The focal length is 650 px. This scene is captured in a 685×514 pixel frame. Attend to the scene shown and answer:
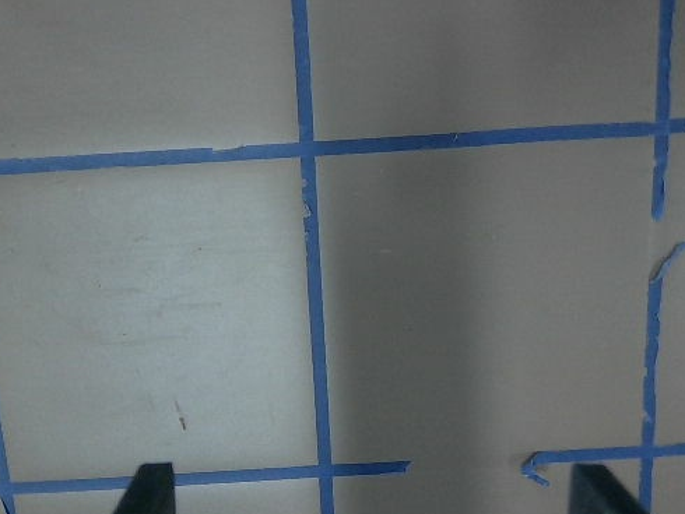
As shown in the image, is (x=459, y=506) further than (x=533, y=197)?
Yes

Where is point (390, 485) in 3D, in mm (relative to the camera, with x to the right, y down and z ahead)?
(36, 172, 491)

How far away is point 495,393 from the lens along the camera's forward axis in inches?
18.88

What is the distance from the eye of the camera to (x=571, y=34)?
16.91 inches

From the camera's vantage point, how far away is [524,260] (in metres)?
0.46

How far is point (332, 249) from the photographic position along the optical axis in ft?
1.48

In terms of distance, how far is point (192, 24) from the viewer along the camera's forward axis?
1.368ft

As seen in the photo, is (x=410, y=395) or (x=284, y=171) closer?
(x=284, y=171)

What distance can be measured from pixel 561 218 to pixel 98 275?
325 millimetres

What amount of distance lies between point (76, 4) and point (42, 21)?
0.081 ft

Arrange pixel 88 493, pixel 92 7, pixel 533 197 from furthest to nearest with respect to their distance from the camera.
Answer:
1. pixel 88 493
2. pixel 533 197
3. pixel 92 7

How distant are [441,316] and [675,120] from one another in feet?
0.68

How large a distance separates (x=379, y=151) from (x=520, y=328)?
163 millimetres

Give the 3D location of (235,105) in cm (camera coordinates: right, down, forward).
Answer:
(-7.1, -10.1, 42.9)

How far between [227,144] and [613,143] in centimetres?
26.1

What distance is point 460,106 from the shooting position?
1.430ft

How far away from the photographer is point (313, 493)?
1.608 ft

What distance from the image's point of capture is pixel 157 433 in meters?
0.47

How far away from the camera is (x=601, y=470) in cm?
14.1

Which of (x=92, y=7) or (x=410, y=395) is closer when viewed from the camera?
(x=92, y=7)

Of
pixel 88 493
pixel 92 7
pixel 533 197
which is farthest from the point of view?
pixel 88 493

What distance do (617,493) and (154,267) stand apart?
371 millimetres

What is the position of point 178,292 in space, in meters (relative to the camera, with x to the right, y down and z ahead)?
(-0.116, 0.025, 0.454)
